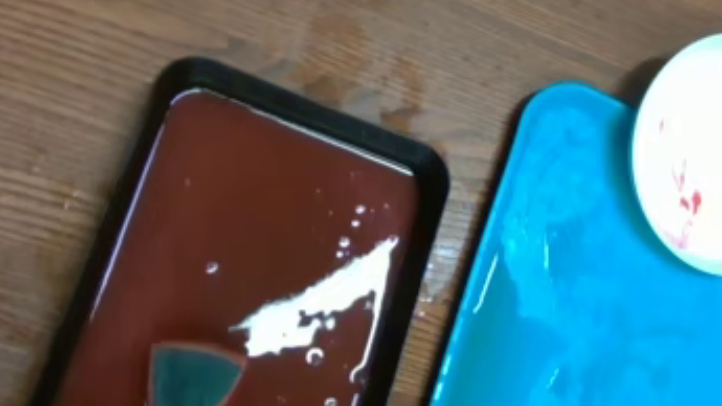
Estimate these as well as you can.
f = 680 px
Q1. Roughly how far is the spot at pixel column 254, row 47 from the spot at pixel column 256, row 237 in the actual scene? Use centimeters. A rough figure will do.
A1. About 13 cm.

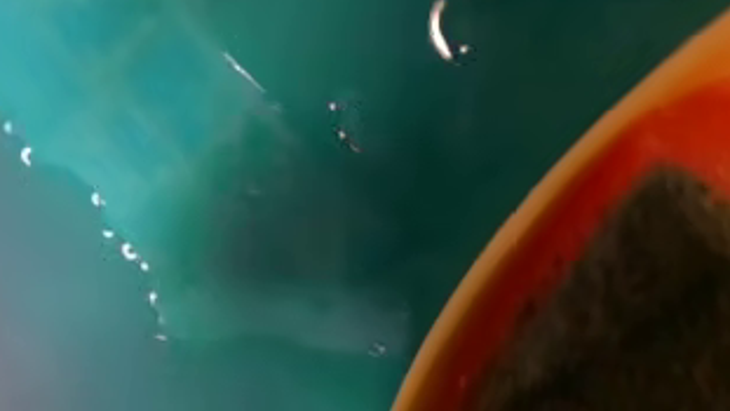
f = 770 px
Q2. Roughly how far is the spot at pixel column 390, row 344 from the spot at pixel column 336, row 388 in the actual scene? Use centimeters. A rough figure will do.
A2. About 1 cm.

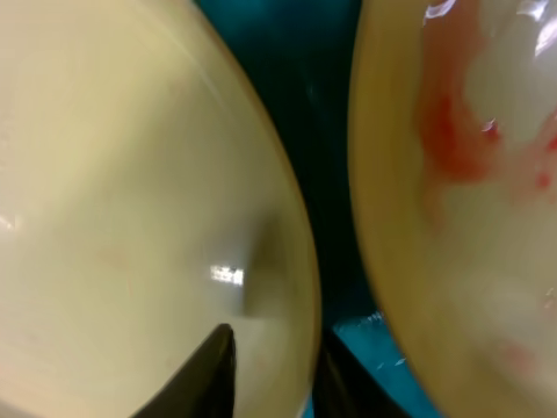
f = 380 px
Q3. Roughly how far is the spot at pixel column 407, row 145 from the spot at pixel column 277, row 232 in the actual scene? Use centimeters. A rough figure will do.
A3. About 4 cm.

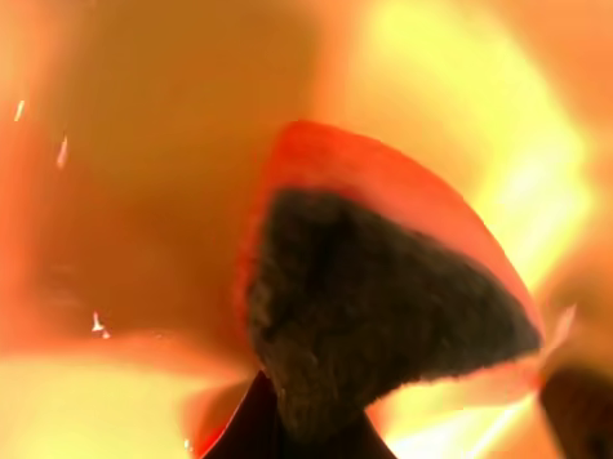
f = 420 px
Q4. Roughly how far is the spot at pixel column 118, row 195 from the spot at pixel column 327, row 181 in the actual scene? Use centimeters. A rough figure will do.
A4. About 4 cm.

